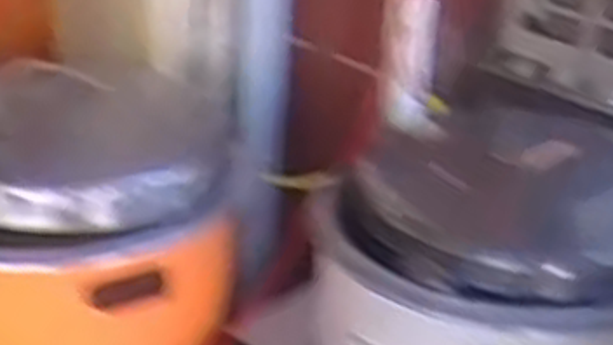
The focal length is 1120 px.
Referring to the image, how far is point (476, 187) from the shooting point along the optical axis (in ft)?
4.325

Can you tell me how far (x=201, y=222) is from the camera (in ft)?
4.303

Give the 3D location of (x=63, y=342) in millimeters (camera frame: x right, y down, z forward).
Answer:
(-273, 191, 1253)

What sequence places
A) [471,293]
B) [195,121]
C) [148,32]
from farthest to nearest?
[148,32] > [195,121] > [471,293]

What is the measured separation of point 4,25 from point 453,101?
656 mm

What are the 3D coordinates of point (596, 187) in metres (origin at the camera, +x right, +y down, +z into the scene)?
(0.344, 0.018, 1.322)

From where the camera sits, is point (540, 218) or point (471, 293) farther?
point (540, 218)

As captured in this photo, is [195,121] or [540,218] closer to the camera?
[540,218]

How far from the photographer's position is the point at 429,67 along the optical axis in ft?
5.306

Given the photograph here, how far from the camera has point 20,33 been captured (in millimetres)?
1642

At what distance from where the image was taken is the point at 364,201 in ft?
4.346

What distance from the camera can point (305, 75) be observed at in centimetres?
174.9

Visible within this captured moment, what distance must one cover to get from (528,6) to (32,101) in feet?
2.399

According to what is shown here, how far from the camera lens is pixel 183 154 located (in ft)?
4.715

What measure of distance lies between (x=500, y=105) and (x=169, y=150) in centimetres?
45.8

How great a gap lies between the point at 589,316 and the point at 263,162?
2.054 feet

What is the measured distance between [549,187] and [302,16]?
66.6cm

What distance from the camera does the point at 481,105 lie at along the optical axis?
1557mm

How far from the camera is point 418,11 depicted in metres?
1.600

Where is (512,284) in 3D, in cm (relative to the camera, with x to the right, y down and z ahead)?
(22.1, 12.0, 119.2)

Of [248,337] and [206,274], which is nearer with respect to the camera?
[206,274]

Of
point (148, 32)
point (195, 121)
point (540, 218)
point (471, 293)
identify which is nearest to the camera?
point (471, 293)

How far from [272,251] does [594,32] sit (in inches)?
22.28
